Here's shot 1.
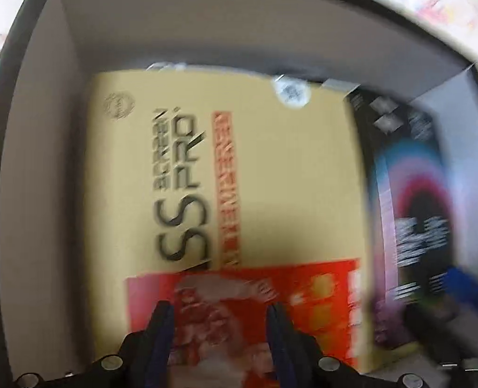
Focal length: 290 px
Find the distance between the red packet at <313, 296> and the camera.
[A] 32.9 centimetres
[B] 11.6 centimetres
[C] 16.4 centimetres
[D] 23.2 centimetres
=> [C]
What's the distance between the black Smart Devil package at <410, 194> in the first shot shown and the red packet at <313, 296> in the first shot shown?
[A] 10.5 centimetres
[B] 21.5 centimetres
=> [A]
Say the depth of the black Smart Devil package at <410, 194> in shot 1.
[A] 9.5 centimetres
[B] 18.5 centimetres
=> [B]
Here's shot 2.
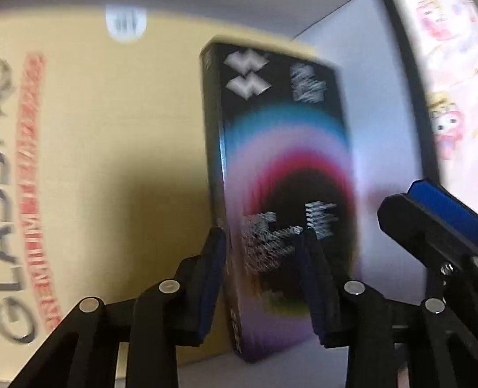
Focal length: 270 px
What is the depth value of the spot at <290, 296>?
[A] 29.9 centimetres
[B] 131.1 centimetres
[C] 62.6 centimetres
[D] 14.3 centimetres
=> [D]
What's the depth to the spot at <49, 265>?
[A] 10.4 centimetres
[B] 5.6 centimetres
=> [A]
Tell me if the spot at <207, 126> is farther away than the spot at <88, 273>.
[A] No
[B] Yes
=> [B]
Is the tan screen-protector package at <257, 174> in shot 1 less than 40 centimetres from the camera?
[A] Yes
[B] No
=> [A]
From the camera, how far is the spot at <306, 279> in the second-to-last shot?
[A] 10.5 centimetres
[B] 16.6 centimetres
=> [B]
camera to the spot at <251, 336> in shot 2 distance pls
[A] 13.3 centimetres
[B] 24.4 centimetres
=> [A]
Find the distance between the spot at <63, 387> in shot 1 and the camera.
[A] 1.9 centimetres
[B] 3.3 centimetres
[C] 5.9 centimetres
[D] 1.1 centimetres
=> [C]
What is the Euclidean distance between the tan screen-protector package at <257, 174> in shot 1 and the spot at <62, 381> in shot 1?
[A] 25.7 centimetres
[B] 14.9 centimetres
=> [B]
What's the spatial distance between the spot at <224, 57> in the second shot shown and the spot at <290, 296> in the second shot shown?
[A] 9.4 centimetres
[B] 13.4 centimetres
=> [B]
